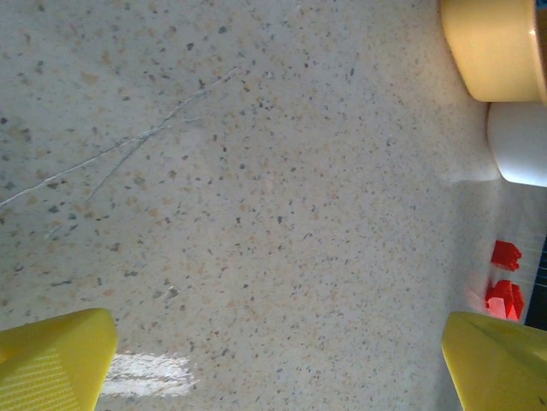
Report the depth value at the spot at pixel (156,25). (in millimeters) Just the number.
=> 128
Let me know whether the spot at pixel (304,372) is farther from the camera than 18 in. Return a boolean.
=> False
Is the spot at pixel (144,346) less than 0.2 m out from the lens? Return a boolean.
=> True
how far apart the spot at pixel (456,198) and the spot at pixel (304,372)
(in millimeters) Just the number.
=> 245
